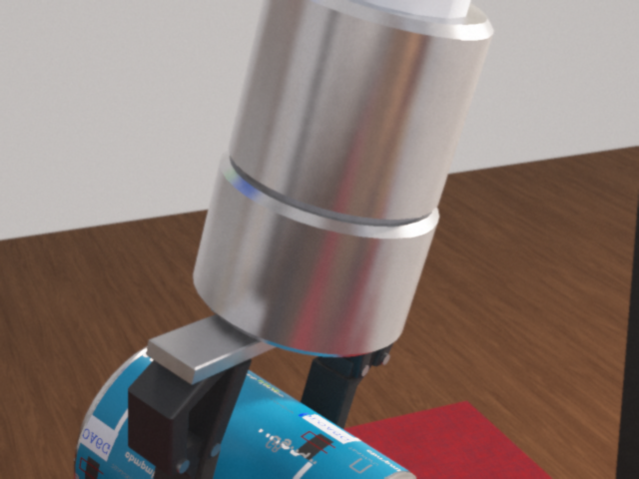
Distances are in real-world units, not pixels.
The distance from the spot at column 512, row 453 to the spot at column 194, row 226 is three hundred fifteen centimetres.
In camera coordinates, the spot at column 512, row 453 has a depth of one hundred five centimetres.
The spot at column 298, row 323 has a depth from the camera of thirty-five centimetres.
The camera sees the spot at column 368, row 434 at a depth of one hundred nine centimetres.
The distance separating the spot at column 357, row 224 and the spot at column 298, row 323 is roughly four centimetres.
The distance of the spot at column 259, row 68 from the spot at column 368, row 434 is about seventy-nine centimetres.
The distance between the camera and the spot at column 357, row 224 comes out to thirty-four centimetres.
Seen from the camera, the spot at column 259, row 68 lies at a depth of thirty-four centimetres.
